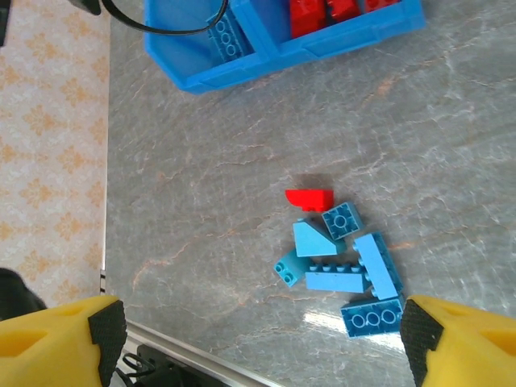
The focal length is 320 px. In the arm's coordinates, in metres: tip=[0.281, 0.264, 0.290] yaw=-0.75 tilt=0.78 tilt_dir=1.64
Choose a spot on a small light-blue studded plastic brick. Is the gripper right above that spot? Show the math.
Small light-blue studded plastic brick: at (343, 221)
Going straight down, the gripper lands at: (422, 235)
Error right in the picture ~ -0.077 m
Error up in the picture ~ 0.014 m
Picture right, in the arm's axes = (cos(yaw), sin(yaw)) = (cos(-0.75), sin(-0.75)) = (0.732, -0.682)
Picture up, in the arm's axes = (-sin(yaw), cos(yaw)) = (0.682, 0.732)
Move = error right * picture right + error up * picture up = -0.077 * (0.732, -0.682) + 0.014 * (0.682, 0.732) = (-0.047, 0.063) m
Goal = tip + move = (0.281, 0.264) + (-0.047, 0.063) = (0.234, 0.327) m
Distance to move = sqrt((-0.047)**2 + 0.063**2) = 0.079 m
Lined up (within 0.02 m)? 0.079 >= 0.02, so no
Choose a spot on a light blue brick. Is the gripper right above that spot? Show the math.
Light blue brick: at (368, 318)
Going straight down, the gripper lands at: (422, 235)
Error right in the picture ~ -0.050 m
Error up in the picture ~ -0.085 m
Picture right, in the arm's axes = (cos(yaw), sin(yaw)) = (cos(-0.75), sin(-0.75)) = (0.732, -0.682)
Picture up, in the arm's axes = (-sin(yaw), cos(yaw)) = (0.682, 0.732)
Move = error right * picture right + error up * picture up = -0.050 * (0.732, -0.682) + (-0.085) * (0.682, 0.732) = (-0.095, -0.028) m
Goal = tip + move = (0.281, 0.264) + (-0.095, -0.028) = (0.186, 0.236) m
Distance to move = sqrt((-0.095)**2 + (-0.028)**2) = 0.099 m
Lined up (within 0.02 m)? 0.099 >= 0.02, so no
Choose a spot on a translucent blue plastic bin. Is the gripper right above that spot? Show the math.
Translucent blue plastic bin: at (189, 60)
Going straight down, the gripper lands at: (422, 235)
Error right in the picture ~ -0.280 m
Error up in the picture ~ 0.236 m
Picture right, in the arm's axes = (cos(yaw), sin(yaw)) = (cos(-0.75), sin(-0.75)) = (0.732, -0.682)
Picture up, in the arm's axes = (-sin(yaw), cos(yaw)) = (0.682, 0.732)
Move = error right * picture right + error up * picture up = -0.280 * (0.732, -0.682) + 0.236 * (0.682, 0.732) = (-0.044, 0.364) m
Goal = tip + move = (0.281, 0.264) + (-0.044, 0.364) = (0.237, 0.628) m
Distance to move = sqrt((-0.044)**2 + 0.364**2) = 0.367 m
Lined up (within 0.02 m)? 0.367 >= 0.02, so no
